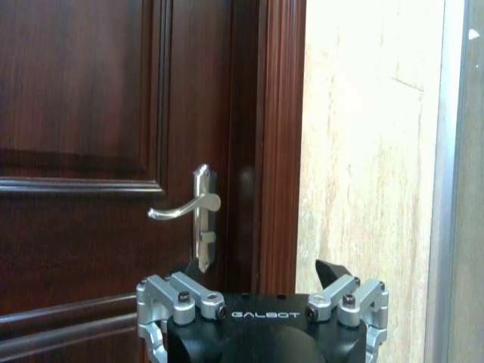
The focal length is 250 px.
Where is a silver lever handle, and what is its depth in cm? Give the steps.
Position in the image: (209, 200)
Endpoints: (147, 213), (220, 200)
Apparent size = √((220 − 147)² + (213 − 200)²) = 74 px
Actual size ≈ 11.8 cm
Depth = focal length × actual size / apparent size = 250 × 11.8 / 74 = 39.9 cm
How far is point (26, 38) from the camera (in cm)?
32.2
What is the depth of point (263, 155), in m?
0.39
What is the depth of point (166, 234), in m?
0.42
